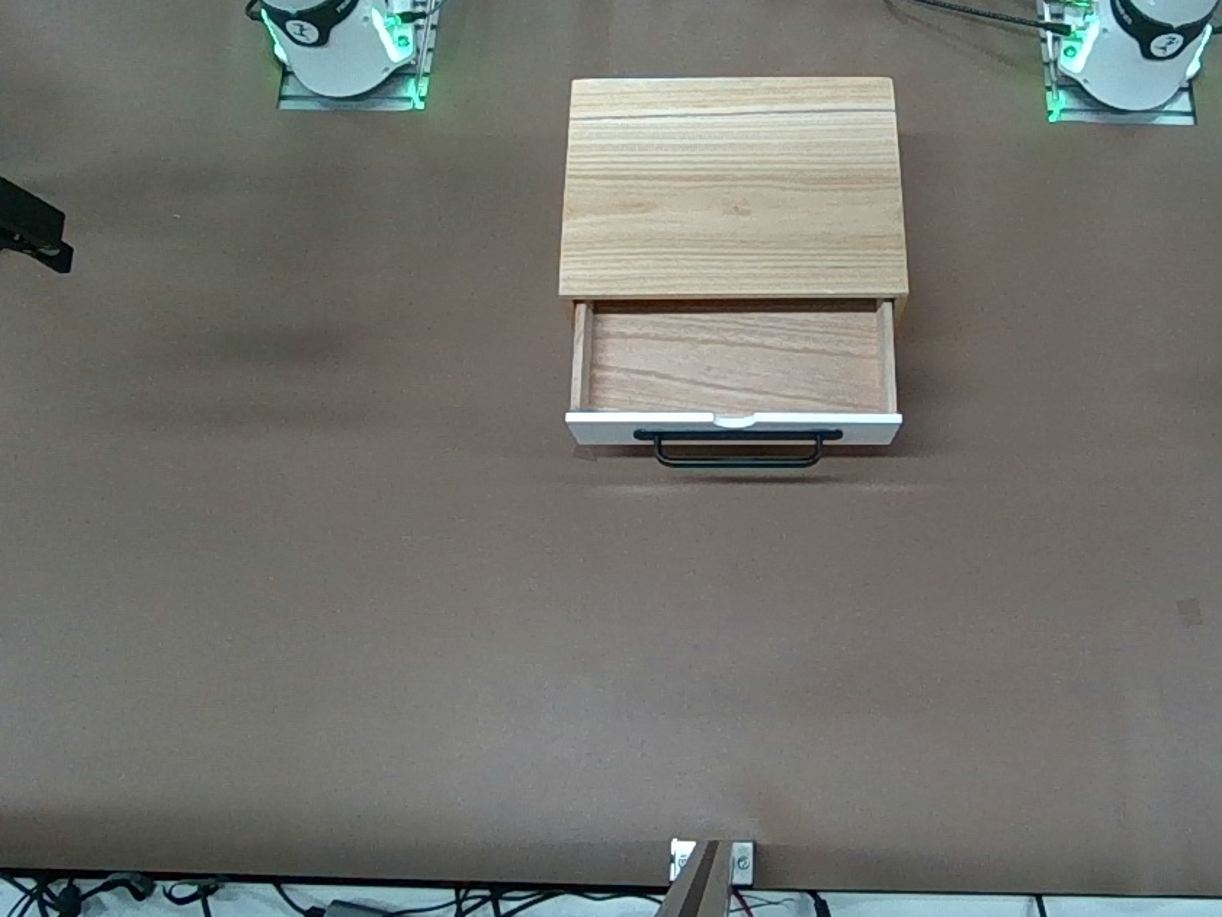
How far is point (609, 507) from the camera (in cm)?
108.7
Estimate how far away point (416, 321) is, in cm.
116.7
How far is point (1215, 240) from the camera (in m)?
1.193
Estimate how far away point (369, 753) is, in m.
1.002
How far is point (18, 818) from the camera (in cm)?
98.0
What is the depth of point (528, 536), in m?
1.079
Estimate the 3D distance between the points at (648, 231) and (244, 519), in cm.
57.5
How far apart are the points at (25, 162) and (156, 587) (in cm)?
62.8
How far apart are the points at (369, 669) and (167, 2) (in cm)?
98.5
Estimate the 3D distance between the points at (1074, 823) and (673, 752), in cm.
42.1
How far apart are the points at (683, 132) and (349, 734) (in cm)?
73.0
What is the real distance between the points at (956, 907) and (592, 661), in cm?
45.0
